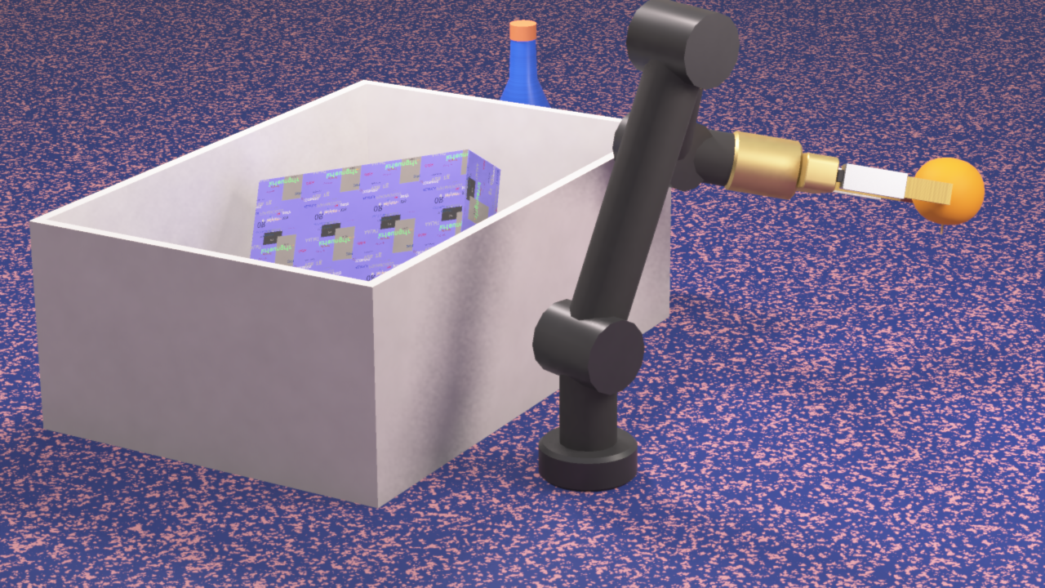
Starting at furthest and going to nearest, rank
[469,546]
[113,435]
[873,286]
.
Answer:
[873,286] > [113,435] > [469,546]

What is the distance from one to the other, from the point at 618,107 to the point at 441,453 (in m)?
1.298

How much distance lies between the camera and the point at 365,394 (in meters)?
2.554

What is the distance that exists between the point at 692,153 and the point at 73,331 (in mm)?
658

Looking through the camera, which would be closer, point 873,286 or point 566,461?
point 566,461

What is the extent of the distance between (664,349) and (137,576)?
29.46 inches

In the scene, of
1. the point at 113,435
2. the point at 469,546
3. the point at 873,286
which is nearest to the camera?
the point at 469,546

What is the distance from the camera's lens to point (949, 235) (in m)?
3.340

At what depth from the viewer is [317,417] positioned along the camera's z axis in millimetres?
2591

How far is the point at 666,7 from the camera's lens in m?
2.587

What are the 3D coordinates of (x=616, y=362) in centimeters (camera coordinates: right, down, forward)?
(8.9, 6.4, 259.0)

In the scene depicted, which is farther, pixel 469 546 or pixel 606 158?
pixel 606 158

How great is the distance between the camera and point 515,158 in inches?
122.19

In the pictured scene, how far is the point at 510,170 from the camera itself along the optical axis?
3112 millimetres

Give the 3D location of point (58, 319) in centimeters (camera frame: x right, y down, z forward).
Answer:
(-45.8, 2.5, 272.1)

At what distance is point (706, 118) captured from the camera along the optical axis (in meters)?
3.828

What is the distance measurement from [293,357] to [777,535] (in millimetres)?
480

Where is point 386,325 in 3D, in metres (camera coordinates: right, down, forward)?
(-0.126, 0.029, 2.546)

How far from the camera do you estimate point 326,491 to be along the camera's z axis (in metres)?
2.612

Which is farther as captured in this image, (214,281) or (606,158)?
(606,158)

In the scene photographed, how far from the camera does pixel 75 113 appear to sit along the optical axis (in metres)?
3.868

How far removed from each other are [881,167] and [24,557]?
1504 millimetres

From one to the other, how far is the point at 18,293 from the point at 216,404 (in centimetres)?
59.3
